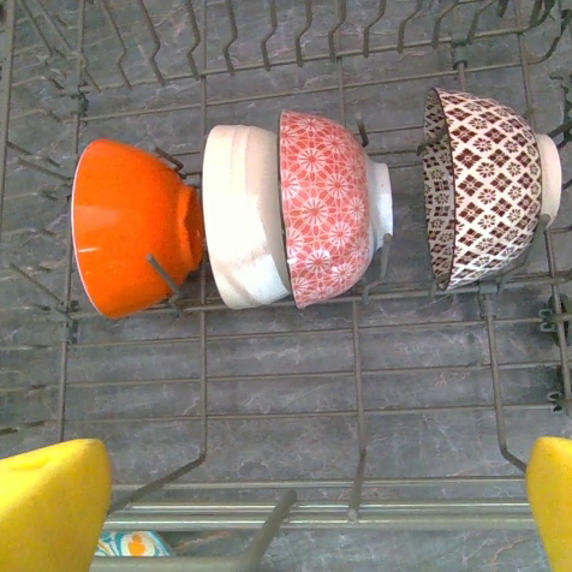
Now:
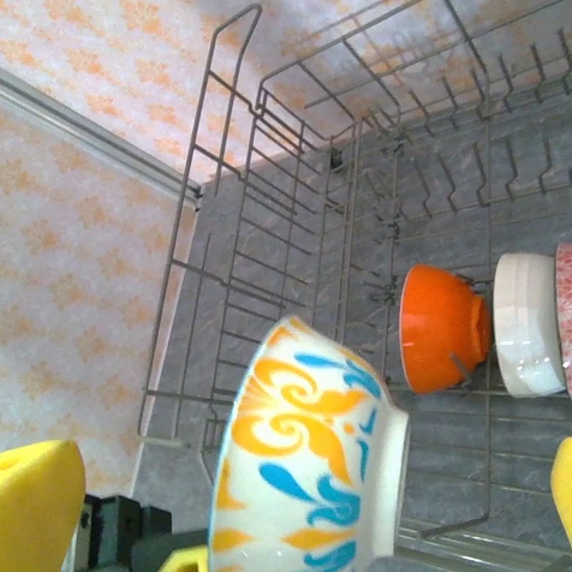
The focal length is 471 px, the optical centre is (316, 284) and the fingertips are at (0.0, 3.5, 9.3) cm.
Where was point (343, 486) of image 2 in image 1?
out of view
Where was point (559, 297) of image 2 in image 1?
[283, 169]
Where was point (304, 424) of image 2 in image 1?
out of view
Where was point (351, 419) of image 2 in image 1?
out of view
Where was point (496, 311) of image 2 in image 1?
[206, 195]
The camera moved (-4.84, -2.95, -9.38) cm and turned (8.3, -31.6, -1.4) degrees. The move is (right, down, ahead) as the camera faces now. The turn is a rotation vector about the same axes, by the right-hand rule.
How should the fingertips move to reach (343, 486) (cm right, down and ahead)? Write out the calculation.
In image 1: out of view, so can't triangulate
Depth by eye ≈ 15.7 cm
Right of the camera = (x - centre x) · depth / focal length = (343 - 316) · 15.7 / 471 = 0.9 cm
Down from the camera = (y - centre y) · depth / focal length = (486 - 284) · 15.7 / 471 = 6.7 cm
From the fingertips = (right, down, depth) - fingertips = (0.9, 6.7, 15.7) - (0.0, 3.5, 9.3) = (0.9, 3.2, 6.4) cm
Between the fingers? no
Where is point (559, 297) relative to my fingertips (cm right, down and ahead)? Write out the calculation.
In image 1: (283, 169)
Lens distortion: small
Corrected for the turn = (283, 169) rotated by (-8.3, 31.6, 1.4) degrees = (562, 234)
Disparity in y = 234 - 297 = -63 px
Pixels from centre = 234 - 284 = -50 px
Depth = (focal length · move down - pixels from centre · move ahead) / disparity = (471 · (-2.95) - (-50) · (-9.38)) / (-63) = (-1389.45 - 469) / (-63) = -1858.45 / (-63) = 29.5 cm
Right of the camera ≈ 15.4 cm
Down from the camera ≈ 0.8 cm
From the fingertips = (right, down, depth) - fingertips = (15.4, 0.8, 29.5) - (0.0, 3.5, 9.3) = (15.4, -2.7, 20.2) cm
Between the fingers? no
